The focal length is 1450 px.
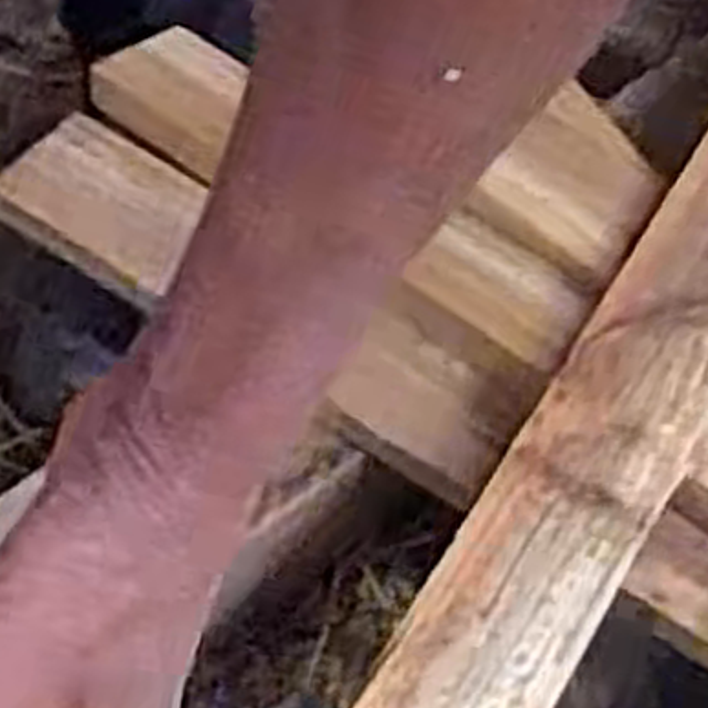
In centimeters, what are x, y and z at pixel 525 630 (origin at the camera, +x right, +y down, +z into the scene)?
(5.2, 8.4, 43.2)

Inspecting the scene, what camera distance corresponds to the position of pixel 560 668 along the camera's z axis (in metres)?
0.428

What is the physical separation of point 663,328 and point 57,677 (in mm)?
264

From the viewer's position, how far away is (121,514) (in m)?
0.306

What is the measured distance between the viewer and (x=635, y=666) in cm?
53.2

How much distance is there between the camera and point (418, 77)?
0.271 meters

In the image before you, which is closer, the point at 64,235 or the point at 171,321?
the point at 171,321

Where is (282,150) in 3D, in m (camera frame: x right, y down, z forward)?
(-0.014, -0.039, 0.287)

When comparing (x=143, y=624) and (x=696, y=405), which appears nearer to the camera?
(x=143, y=624)

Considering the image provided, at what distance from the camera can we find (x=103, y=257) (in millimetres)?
548

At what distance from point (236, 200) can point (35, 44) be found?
48.5cm

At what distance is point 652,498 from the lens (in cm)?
45.9

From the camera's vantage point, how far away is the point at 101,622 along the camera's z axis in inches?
12.11

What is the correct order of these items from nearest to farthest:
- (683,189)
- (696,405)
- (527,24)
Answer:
(527,24), (696,405), (683,189)

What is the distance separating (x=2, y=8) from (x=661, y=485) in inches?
18.30

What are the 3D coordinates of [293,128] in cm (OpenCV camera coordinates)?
(-1.1, -4.3, 28.3)

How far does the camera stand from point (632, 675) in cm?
53.1

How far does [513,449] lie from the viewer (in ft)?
1.533

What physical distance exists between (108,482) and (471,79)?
0.372ft

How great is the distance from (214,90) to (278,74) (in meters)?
0.277

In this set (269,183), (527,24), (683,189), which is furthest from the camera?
(683,189)

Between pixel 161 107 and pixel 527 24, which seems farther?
pixel 161 107

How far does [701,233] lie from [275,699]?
0.236 metres
